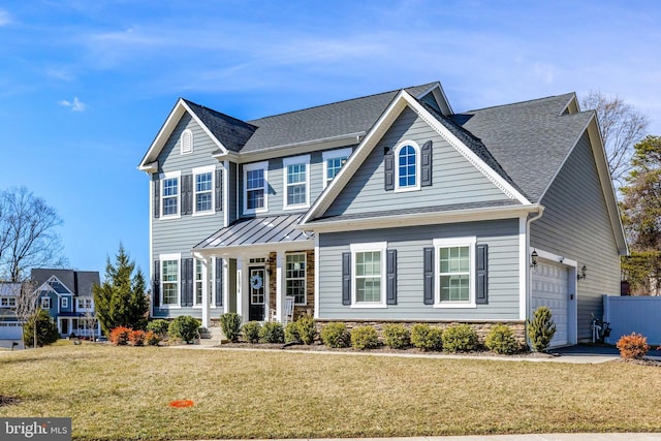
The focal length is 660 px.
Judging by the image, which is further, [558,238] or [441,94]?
[441,94]

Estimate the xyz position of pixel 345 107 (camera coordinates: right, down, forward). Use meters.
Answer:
(0.56, -4.24, 24.73)

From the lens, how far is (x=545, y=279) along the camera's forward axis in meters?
17.7

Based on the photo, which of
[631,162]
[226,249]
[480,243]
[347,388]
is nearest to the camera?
[347,388]

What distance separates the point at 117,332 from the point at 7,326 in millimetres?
51970

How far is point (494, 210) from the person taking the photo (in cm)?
1578

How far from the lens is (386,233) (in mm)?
17969

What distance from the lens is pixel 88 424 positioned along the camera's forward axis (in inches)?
350

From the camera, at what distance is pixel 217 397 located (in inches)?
414

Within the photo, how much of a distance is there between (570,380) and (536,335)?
3.76 meters

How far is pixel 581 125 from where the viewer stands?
1875cm

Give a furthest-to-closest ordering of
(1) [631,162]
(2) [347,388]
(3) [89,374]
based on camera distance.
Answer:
(1) [631,162]
(3) [89,374]
(2) [347,388]

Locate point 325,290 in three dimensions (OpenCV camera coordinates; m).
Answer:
(-0.13, 2.03, 18.94)

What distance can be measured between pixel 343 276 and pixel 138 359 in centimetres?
603

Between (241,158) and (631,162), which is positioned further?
(631,162)

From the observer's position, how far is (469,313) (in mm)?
16406

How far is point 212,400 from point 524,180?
1014cm

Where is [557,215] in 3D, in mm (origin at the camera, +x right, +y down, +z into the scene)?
(6327, -144, 18328)

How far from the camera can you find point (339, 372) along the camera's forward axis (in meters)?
12.6

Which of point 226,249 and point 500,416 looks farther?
point 226,249

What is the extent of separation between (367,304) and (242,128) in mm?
10770

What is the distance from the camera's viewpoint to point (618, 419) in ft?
29.6

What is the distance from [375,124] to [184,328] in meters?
8.87
